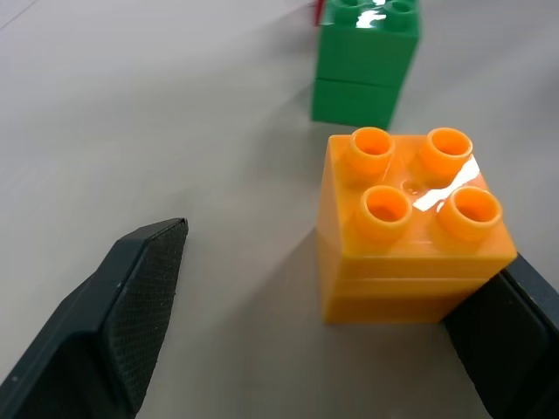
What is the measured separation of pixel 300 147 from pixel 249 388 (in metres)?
0.08

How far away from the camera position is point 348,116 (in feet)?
0.40

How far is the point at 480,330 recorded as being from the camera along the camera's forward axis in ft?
0.23

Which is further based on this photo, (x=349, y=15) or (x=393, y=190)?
(x=349, y=15)

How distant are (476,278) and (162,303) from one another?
6.6 cm

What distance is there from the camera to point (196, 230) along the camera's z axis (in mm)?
103

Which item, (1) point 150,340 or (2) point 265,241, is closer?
(1) point 150,340

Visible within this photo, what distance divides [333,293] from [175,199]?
0.200 ft

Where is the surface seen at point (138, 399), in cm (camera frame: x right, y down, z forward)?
(-2.7, 3.6, 6.5)

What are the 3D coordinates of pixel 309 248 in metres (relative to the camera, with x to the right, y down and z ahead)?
(0.009, 0.011, 0.098)

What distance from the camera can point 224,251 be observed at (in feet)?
0.32

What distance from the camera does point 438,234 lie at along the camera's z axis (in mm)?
64

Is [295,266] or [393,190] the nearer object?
[393,190]

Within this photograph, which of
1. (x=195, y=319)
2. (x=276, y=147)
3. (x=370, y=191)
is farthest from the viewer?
(x=276, y=147)

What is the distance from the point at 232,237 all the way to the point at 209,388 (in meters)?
0.04

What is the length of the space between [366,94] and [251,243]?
6.2 cm

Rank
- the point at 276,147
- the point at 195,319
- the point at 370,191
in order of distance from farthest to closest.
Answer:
the point at 276,147, the point at 195,319, the point at 370,191

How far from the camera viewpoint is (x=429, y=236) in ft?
0.21

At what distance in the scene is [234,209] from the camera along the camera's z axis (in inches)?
4.21

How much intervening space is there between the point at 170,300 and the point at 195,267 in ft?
0.04

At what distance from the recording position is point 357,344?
0.08 metres

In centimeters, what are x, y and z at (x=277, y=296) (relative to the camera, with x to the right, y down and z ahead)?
(-0.1, 2.3, 9.1)

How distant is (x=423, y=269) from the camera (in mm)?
67
